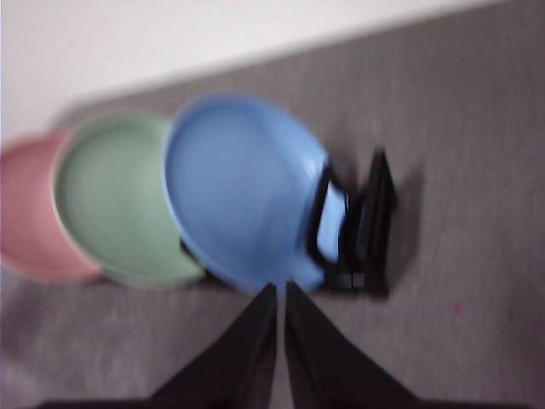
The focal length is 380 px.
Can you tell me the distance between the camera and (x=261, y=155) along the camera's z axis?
1.312ft

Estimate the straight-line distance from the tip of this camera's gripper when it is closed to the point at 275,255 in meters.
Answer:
0.233

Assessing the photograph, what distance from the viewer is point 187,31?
78.4 centimetres

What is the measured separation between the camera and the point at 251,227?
1.178 feet

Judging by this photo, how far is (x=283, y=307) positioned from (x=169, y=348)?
12.4 centimetres

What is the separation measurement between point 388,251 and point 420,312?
6.7 centimetres

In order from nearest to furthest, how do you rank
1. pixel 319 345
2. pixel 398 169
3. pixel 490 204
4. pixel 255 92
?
pixel 319 345 < pixel 490 204 < pixel 398 169 < pixel 255 92

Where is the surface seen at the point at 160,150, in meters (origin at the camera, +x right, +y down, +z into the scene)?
(-0.140, -0.063, 0.455)

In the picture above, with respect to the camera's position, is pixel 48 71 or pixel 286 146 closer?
pixel 286 146

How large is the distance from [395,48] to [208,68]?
416mm

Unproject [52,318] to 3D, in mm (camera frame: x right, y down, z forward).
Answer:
(-290, 147, 493)

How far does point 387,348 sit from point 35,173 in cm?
46.2

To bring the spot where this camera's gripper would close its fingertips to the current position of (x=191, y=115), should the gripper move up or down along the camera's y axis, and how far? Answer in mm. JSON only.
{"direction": "up", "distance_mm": 111}

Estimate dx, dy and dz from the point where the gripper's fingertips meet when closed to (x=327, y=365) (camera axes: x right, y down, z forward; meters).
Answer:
(0.008, 0.002, -0.048)

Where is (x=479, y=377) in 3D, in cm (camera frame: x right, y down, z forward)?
(14.3, 12.4, 27.4)

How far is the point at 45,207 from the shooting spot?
0.479 meters

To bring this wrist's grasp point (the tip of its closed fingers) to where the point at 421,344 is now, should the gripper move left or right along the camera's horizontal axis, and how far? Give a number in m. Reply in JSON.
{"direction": "right", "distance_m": 0.111}

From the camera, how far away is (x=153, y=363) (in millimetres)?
385

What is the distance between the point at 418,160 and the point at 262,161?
17.6 centimetres

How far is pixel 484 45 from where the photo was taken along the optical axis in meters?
0.521

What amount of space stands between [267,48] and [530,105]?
503mm

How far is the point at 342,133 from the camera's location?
515 millimetres

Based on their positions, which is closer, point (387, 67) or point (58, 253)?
point (58, 253)

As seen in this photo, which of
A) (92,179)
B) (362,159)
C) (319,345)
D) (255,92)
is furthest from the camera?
(255,92)

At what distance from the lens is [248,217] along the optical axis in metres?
0.362

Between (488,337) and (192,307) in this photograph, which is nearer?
(488,337)

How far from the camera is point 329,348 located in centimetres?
8.1
